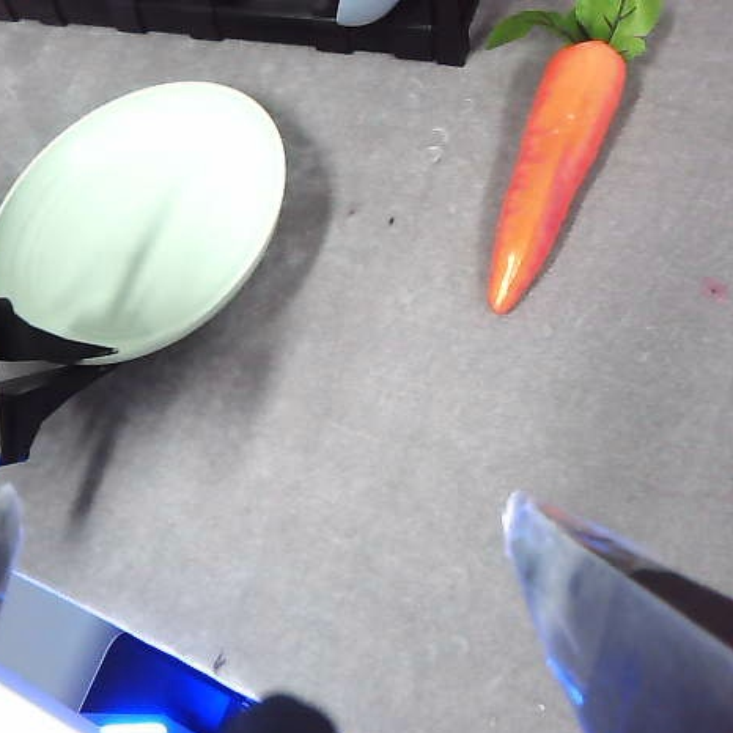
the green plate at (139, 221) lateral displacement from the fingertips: 8 cm left
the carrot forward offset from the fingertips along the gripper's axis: 25 cm
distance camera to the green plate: 43 cm
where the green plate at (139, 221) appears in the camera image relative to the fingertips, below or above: above
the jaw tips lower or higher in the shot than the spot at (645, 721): higher
